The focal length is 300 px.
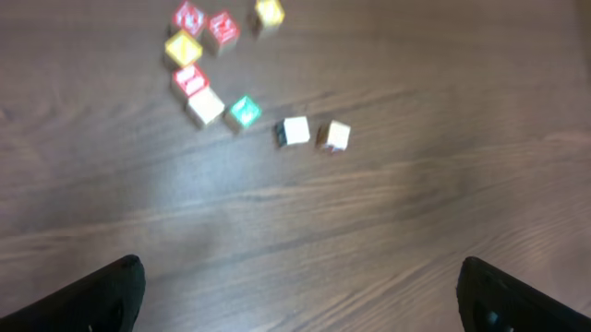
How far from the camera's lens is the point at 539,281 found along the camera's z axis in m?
0.588

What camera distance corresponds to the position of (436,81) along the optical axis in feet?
1.740

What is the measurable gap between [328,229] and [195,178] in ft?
0.616

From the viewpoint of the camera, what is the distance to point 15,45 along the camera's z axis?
294 millimetres

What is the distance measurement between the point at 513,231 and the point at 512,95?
280mm

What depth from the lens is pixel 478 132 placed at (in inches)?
22.15

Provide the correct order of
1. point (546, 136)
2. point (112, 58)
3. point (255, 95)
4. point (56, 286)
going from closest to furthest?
point (56, 286), point (112, 58), point (255, 95), point (546, 136)

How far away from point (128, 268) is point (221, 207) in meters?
0.279

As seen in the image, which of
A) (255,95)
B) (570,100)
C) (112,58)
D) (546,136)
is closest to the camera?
(112,58)

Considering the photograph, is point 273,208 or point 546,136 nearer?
point 273,208

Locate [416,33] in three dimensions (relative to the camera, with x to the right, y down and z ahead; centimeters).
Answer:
(21.2, -23.4, 52.4)

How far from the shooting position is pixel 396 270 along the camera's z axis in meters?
0.453

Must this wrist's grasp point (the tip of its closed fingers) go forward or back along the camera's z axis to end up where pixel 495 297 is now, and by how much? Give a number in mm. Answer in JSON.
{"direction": "back", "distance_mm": 24}

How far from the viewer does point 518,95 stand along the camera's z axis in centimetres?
62.8

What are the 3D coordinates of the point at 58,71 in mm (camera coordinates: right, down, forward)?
(-245, -98, 306)

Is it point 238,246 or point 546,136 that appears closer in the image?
point 238,246

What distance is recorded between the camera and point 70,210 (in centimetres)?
29.8

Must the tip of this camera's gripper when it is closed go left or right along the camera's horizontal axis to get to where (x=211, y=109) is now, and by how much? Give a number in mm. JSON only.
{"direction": "left", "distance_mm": 94}

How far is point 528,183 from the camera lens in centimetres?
61.0

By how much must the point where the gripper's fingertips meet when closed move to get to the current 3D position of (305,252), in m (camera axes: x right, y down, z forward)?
(0.013, 0.079, 0.300)

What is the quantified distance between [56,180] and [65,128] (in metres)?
0.053

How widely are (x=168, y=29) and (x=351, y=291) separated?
16.26 inches

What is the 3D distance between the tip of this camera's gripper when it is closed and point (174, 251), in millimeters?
279

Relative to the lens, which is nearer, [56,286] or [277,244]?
[56,286]

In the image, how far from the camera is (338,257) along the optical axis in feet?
1.360

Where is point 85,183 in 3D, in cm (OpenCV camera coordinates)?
(-21.7, 1.8, 30.5)
